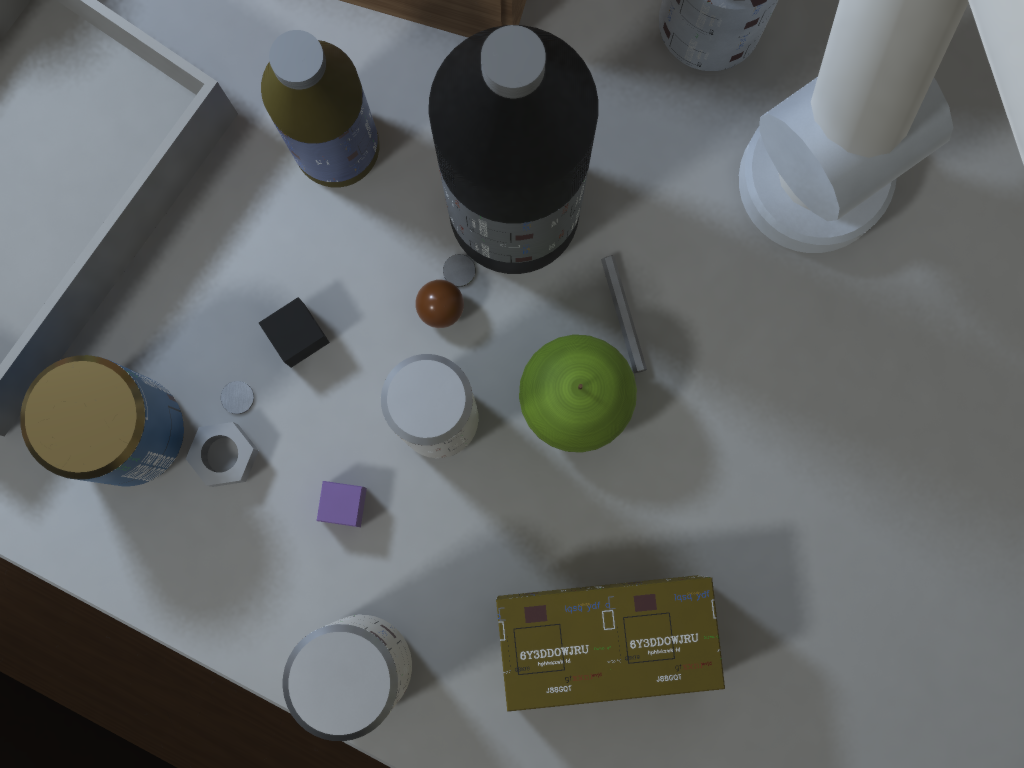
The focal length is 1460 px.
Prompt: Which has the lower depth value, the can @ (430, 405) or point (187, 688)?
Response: The can @ (430, 405).

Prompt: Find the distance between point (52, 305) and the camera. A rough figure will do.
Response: 91 cm.

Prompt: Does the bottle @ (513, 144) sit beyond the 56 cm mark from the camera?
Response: Yes.

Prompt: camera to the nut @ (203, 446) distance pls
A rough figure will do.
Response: 95 cm.

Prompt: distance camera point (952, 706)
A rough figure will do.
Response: 95 cm.

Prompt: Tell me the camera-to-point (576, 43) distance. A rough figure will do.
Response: 100 cm.

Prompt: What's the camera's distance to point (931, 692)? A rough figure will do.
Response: 95 cm.

